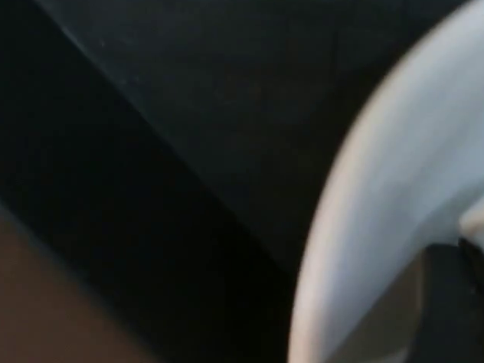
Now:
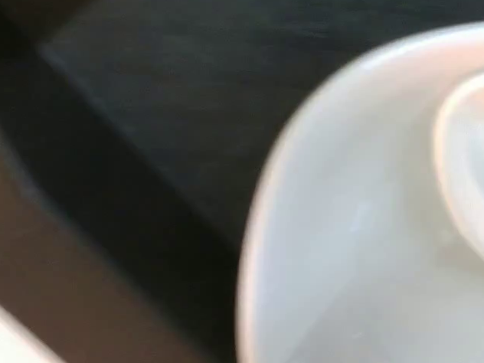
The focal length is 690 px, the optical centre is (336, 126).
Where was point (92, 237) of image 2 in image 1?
[50, 255]
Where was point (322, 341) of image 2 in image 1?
out of view
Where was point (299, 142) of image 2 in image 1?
[383, 109]
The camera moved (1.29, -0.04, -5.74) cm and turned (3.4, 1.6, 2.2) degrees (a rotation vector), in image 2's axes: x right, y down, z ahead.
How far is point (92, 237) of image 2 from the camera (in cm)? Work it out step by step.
In image 1: (50, 255)
Lens distortion: small
Corrected for the turn = (50, 255) rotated by (-3.4, -1.6, -2.2) degrees = (29, 311)
Shift in y = 311 - 237 = 74 px
Pixels from centre = 311 - 126 = 185 px
Depth = (focal length × move down - pixels from centre × move ahead) / shift = (690 × (-0.04) - 185 × (-5.74)) / 74 = (-27.6 - (-1061.9)) / 74 = 1034.3 / 74 = 14.0 cm
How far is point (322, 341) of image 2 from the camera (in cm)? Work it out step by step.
In image 1: out of view, so can't triangulate
Estimated depth ≈ 17.0 cm
